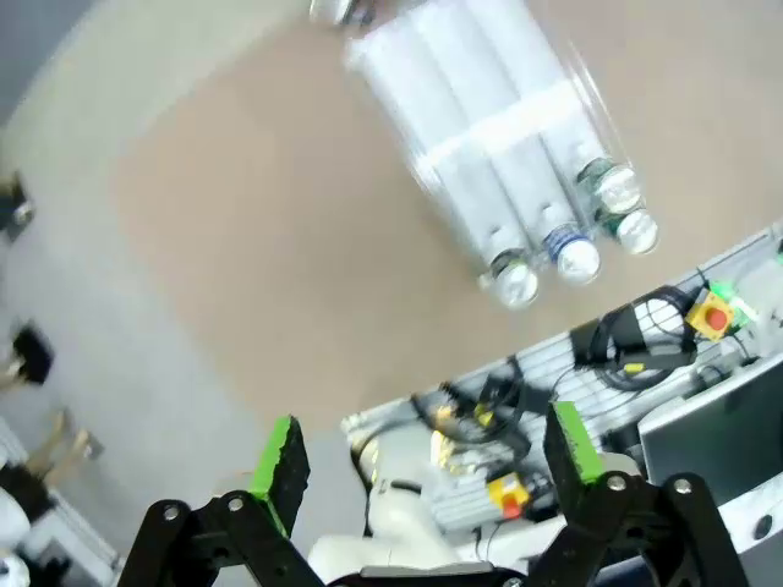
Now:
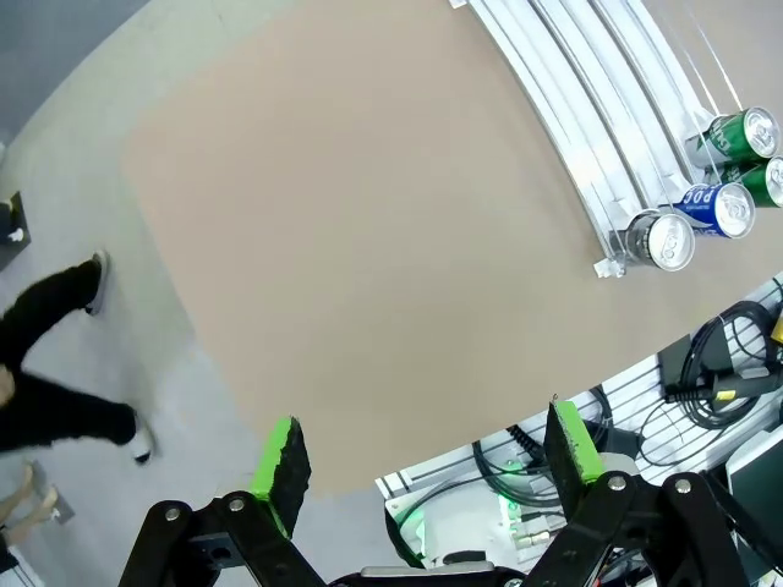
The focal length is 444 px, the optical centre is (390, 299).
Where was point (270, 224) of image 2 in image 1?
[228, 249]
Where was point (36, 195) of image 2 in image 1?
[37, 168]
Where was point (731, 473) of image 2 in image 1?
[645, 430]
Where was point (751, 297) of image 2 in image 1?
[669, 283]
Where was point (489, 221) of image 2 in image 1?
[392, 245]
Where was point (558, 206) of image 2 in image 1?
[448, 230]
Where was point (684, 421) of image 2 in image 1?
[596, 383]
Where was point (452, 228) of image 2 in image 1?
[362, 250]
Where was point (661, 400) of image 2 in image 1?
[572, 365]
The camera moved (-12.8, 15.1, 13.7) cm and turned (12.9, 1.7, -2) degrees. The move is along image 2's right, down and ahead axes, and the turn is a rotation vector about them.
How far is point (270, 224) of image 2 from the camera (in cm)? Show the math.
Same point in image 1: (228, 249)
Lens distortion: too large to triangulate
Depth: about 51.7 cm
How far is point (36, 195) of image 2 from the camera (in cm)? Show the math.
Same point in image 1: (37, 168)
Lens distortion: too large to triangulate
Depth: about 154.1 cm
